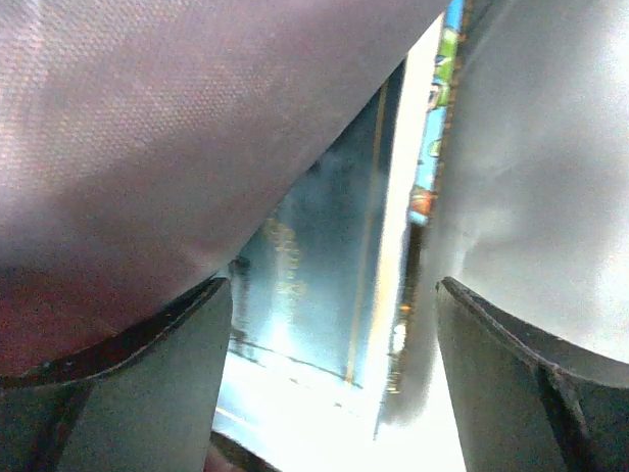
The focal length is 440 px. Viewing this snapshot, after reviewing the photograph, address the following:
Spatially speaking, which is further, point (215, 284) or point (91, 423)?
point (215, 284)

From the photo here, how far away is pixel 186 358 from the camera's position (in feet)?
0.340

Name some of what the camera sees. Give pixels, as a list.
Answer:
- blue book (316, 276)

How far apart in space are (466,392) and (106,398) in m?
0.083

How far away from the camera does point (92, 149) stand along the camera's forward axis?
8.9 centimetres

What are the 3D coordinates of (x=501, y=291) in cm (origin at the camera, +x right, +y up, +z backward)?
(7.5, -2.2, -17.2)

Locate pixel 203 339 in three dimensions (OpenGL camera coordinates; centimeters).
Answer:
(-2.9, -2.7, -11.7)

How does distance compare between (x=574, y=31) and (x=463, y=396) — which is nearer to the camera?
(x=463, y=396)

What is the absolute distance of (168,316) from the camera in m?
0.111

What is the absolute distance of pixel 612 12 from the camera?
0.140m

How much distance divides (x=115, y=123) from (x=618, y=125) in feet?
0.504

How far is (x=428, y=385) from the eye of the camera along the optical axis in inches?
7.60

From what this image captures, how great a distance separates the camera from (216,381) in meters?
0.130

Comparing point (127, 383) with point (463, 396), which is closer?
point (127, 383)

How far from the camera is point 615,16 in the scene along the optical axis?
0.459 ft

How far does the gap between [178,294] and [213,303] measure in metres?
0.010

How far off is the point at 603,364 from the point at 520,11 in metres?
0.132

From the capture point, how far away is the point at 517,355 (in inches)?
3.20
